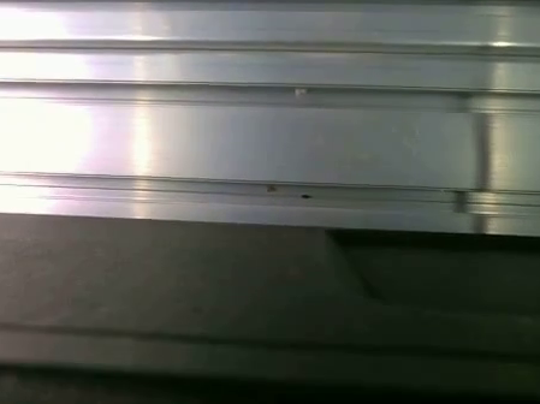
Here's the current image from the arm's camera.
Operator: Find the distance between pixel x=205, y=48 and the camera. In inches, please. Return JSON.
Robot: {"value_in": 8.6}
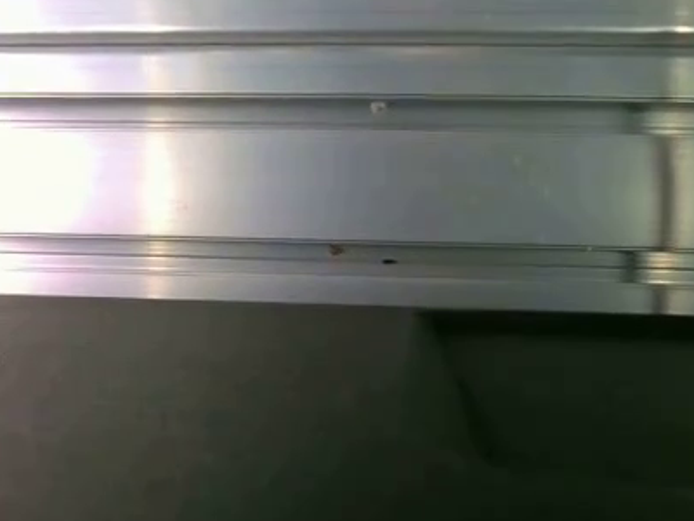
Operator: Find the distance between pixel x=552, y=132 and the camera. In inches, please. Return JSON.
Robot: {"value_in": 8.0}
